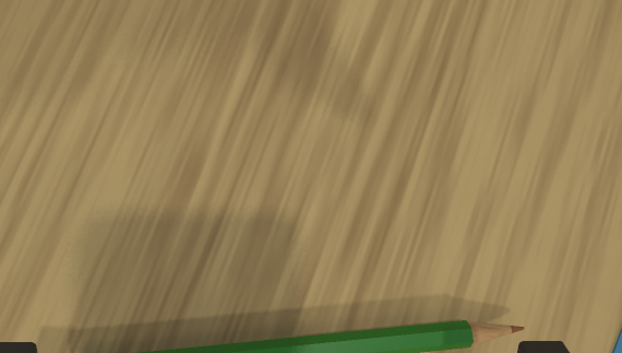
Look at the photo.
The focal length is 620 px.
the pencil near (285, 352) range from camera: 7.3 inches
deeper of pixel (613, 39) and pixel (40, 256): Pixel (613, 39)
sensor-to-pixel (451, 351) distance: 7.8 inches
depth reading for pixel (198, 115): 7.8 inches
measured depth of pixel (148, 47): 7.8 inches
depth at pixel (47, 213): 7.4 inches
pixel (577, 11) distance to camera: 8.6 inches
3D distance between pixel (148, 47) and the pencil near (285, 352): 4.2 inches
